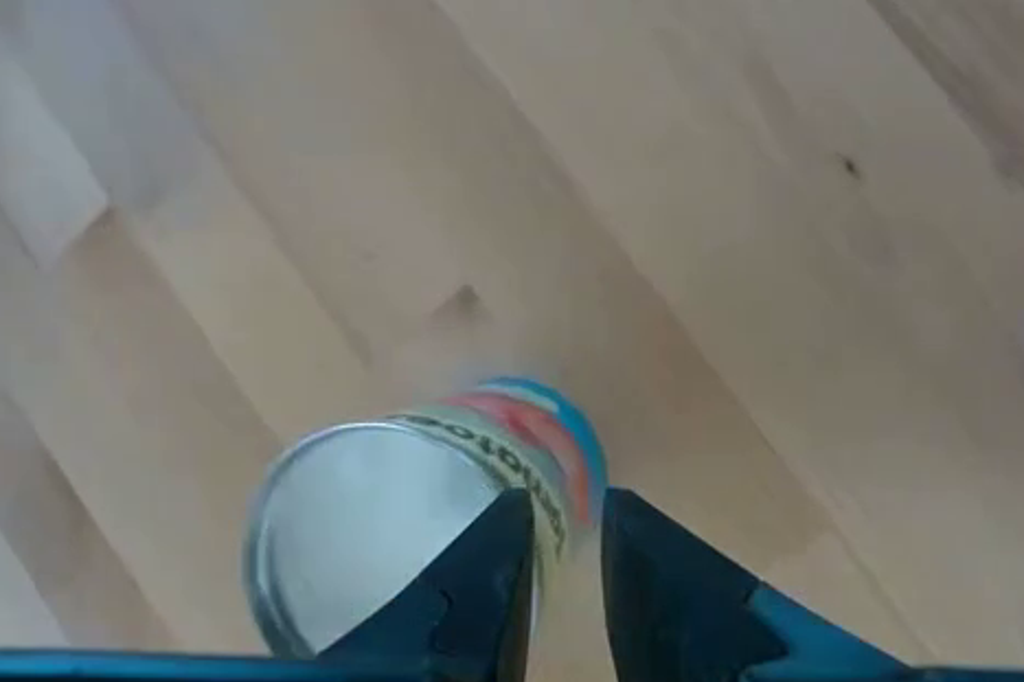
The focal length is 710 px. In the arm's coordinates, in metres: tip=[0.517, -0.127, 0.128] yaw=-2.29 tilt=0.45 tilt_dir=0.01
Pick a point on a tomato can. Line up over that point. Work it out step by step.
Tomato can: at (393, 516)
Going straight down, the gripper lands at: (649, 447)
Error right in the image ≈ -0.042 m
Error up in the image ≈ -0.007 m
Image right, in the arm's axes = (cos(yaw), sin(yaw)) = (cos(-2.29), sin(-2.29)) = (-0.659, -0.752)
Image up, in the arm's axes = (-sin(yaw), cos(yaw)) = (0.752, -0.659)
Move = error right × image right + error up × image up = -0.042 × (-0.659, -0.752) + (-0.007) × (0.752, -0.659) = (0.022, 0.036) m
Target = tip + move = (0.517, -0.127) + (0.022, 0.036) = (0.539, -0.091) m
Length of the move = √(0.022² + 0.036²) = 0.042 m
Lined up before the move (within 0.02 m)? 0.042 ≥ 0.02, so no
